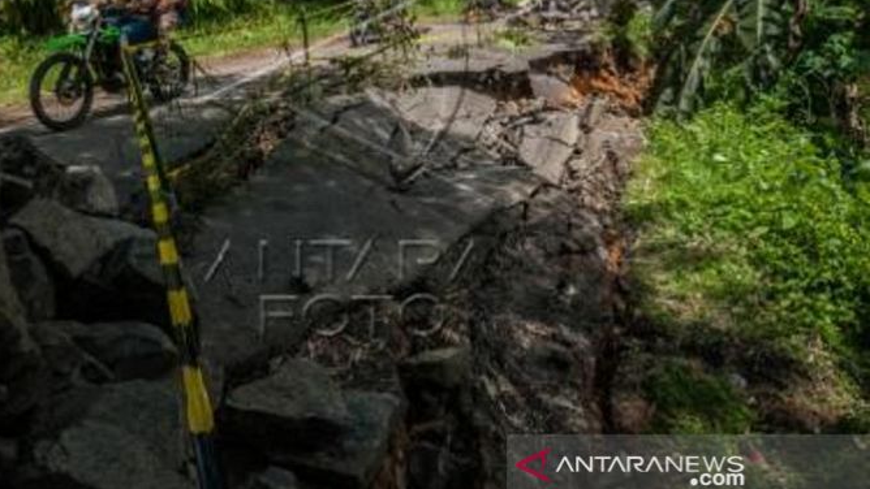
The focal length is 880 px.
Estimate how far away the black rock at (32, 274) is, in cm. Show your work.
Opposite edges: (8, 227), (49, 319)
True span ≈ 43.1 cm
Span in pixels = √((49 - 8)² + (319 - 227)²) = 101 px
Depth = focal length · true span / span in pixels = 880 · 43.1 / 101 = 375.5 cm
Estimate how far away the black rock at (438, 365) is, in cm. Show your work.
Opposite edges: (399, 373), (470, 365)
True span ≈ 33.1 cm
Span in pixels = √((470 - 399)² + (373 - 365)²) = 71 px
Depth = focal length · true span / span in pixels = 880 · 33.1 / 71 = 410.3 cm
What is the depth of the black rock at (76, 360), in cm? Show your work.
Opposite edges: (36, 323), (88, 385)
True span ≈ 31.6 cm
Span in pixels = √((88 - 36)² + (385 - 323)²) = 81 px
Depth = focal length · true span / span in pixels = 880 · 31.6 / 81 = 343.3 cm
